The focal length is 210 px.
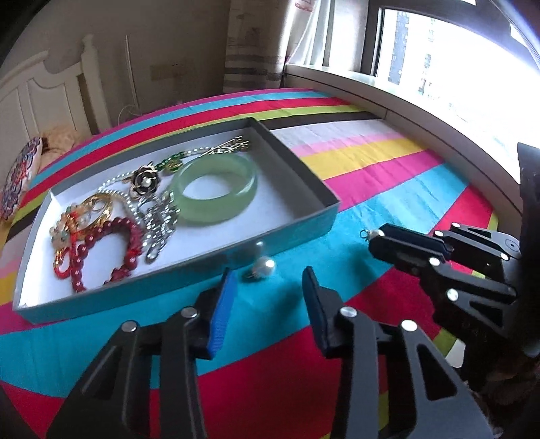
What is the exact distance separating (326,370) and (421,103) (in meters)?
0.558

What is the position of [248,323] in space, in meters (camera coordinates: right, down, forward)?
(-0.012, 0.060, 0.113)

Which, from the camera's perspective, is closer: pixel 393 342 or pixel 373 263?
pixel 393 342

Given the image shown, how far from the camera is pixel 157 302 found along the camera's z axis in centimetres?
11.6

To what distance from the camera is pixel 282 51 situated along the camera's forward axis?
50.0 cm

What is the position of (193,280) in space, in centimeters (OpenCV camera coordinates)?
(-4.9, 3.7, 12.3)

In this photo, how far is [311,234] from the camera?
0.147 m

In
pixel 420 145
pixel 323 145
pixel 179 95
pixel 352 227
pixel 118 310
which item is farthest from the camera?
pixel 179 95

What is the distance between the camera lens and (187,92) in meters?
0.878

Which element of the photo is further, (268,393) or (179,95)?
(179,95)

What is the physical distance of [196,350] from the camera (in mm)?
63

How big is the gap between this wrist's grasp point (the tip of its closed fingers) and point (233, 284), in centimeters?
2.6

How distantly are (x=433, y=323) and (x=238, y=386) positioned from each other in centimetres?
14.0

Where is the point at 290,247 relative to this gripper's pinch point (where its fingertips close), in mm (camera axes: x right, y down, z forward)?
(15, -17, 17)

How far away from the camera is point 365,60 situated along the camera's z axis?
2.120ft

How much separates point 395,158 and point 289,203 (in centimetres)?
19.7

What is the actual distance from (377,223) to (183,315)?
0.166 meters

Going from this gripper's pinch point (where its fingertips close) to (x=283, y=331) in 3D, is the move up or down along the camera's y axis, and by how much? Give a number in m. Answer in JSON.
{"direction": "down", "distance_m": 0.029}

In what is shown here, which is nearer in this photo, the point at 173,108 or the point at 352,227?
the point at 352,227

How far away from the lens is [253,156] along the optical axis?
225 millimetres

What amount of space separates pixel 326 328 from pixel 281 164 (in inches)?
6.27

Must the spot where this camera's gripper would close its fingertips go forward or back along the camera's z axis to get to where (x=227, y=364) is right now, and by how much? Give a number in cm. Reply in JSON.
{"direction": "back", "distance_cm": 3.5}

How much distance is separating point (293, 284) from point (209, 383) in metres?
0.082

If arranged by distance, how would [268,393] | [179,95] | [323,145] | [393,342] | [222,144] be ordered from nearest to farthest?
[393,342] < [268,393] < [222,144] < [323,145] < [179,95]

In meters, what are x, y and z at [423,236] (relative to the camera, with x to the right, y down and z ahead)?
(0.109, 0.010, 0.118)

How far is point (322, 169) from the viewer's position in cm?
22.0

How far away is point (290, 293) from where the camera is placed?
0.416ft
